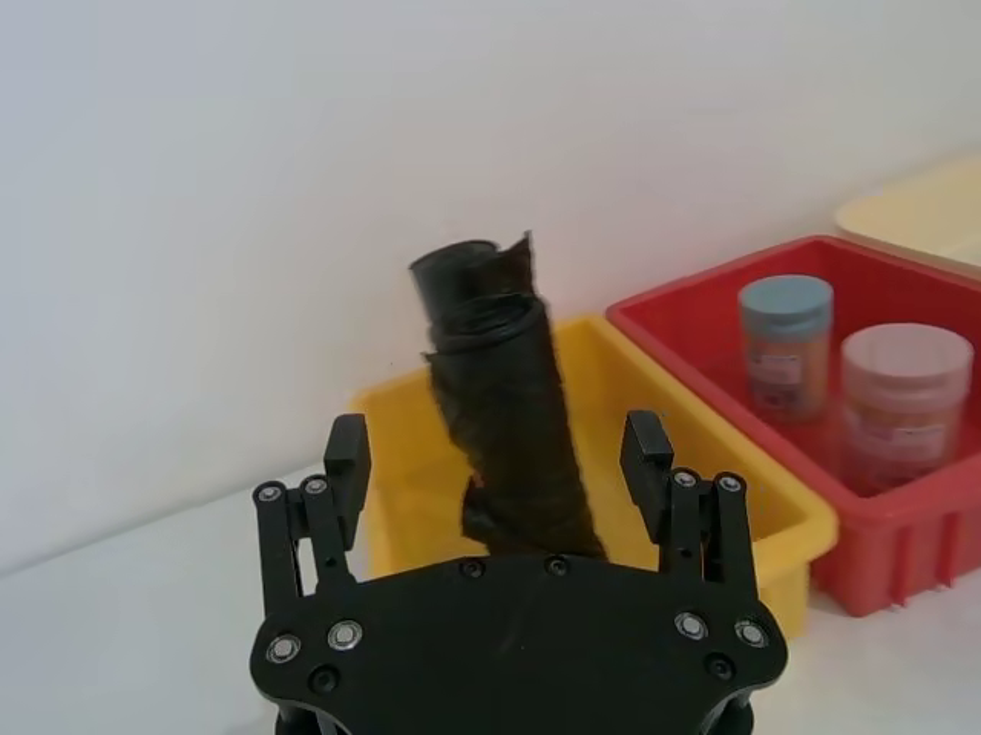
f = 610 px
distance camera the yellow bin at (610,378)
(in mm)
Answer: 383 millimeters
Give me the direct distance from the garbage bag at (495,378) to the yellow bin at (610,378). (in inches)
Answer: 7.1 inches
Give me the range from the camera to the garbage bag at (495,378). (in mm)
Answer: 218 millimeters
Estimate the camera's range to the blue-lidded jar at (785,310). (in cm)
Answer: 32.5 centimeters
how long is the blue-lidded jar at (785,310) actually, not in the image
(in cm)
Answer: 8.5 centimeters
